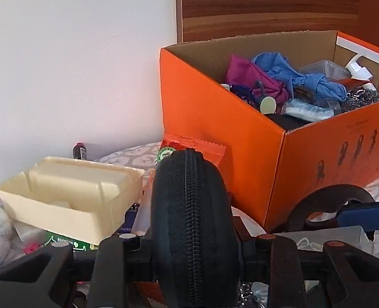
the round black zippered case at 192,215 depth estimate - 0.103m.
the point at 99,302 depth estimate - 0.067m.
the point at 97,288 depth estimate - 0.073m.
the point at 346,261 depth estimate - 0.082m.
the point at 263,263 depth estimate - 0.101m.
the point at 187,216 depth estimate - 0.103m.
